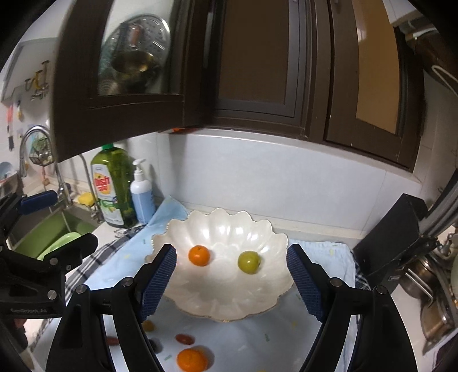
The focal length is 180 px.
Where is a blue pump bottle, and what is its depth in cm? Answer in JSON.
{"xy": [142, 197], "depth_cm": 41.2}
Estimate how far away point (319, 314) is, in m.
0.06
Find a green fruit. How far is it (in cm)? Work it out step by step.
Position in the image: (248, 262)
Endpoints: (238, 259), (260, 265)
Span in the image = √((260 - 238)² + (265 - 259)²) = 23 px
Real span ≈ 4.5 cm
Depth = focal length · real span / span in the image = 180 · 4.5 / 23 = 35.2 cm
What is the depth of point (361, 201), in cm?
36.1
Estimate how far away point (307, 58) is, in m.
0.34
